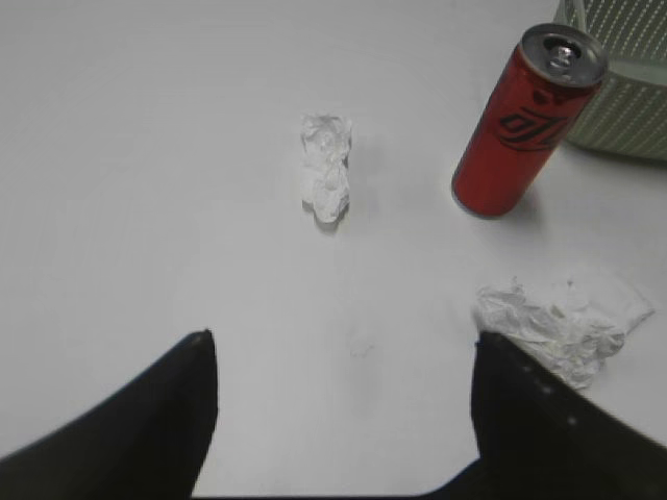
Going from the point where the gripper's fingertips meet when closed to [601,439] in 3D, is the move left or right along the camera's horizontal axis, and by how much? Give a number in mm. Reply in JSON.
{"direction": "right", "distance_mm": 37}

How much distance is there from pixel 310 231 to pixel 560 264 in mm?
192

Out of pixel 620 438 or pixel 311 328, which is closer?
pixel 620 438

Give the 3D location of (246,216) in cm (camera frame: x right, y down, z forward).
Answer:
(-6.7, -1.3, 39.2)

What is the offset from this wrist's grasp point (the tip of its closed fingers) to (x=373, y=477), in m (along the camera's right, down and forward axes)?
(0.021, 0.112, 0.183)

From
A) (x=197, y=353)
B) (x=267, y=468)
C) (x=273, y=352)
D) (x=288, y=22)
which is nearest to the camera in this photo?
(x=197, y=353)

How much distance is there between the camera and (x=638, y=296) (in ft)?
1.254

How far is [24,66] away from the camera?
455 millimetres

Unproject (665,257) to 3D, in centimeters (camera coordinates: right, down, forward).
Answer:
(26.0, 2.0, 40.5)

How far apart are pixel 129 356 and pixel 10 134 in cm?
22.0

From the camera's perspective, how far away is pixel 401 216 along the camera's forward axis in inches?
15.94

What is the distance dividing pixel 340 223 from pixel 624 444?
0.325 metres

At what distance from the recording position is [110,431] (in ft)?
0.253

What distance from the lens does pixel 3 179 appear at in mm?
391

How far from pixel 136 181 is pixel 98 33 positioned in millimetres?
182

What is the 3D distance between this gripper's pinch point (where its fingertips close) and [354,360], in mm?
226

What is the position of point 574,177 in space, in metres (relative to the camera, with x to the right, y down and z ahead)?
(0.206, -0.047, 0.441)

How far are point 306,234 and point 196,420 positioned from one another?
0.938 ft

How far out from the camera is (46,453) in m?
0.071

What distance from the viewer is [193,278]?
361 millimetres

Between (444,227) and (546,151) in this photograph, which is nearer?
(546,151)

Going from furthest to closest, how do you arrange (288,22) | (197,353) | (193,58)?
(288,22), (193,58), (197,353)

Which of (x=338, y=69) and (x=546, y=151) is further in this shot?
(x=338, y=69)

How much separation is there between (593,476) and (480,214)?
0.351 m

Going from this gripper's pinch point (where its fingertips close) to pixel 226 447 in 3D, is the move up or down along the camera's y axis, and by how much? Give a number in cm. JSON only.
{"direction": "down", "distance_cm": 9.5}

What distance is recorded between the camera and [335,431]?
315 millimetres

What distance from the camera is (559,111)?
1.009ft
